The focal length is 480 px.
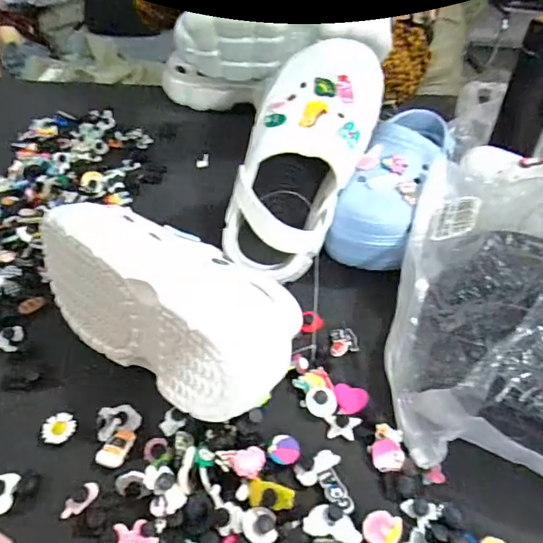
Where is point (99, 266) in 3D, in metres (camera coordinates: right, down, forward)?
(-0.132, -0.004, 0.367)

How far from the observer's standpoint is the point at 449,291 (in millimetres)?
388

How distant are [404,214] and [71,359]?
34.3 cm

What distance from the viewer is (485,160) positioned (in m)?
0.55

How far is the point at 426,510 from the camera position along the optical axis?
329 millimetres

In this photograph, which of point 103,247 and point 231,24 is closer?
point 103,247

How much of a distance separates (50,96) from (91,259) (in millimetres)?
1175

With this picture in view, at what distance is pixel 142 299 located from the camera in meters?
0.36

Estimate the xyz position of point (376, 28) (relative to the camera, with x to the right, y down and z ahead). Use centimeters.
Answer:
(13.7, -31.7, 62.1)

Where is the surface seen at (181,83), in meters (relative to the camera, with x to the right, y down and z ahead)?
(-0.146, -0.306, 0.776)

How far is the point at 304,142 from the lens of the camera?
1.403 ft

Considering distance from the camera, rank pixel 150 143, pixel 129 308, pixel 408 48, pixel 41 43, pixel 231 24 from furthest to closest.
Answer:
pixel 41 43 → pixel 408 48 → pixel 150 143 → pixel 231 24 → pixel 129 308

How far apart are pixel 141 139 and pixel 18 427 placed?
18.41 inches

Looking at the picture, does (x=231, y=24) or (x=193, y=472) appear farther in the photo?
(x=231, y=24)

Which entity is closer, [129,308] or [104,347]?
[129,308]

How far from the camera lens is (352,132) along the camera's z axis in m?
0.43

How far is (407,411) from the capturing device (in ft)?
1.19

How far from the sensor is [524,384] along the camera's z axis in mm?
319

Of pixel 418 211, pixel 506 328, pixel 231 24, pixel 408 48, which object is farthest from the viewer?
pixel 408 48

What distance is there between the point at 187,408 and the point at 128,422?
5.9 centimetres

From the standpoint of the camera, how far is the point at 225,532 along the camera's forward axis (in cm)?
32.0

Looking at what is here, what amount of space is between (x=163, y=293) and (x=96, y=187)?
332 millimetres

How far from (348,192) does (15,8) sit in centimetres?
257.7
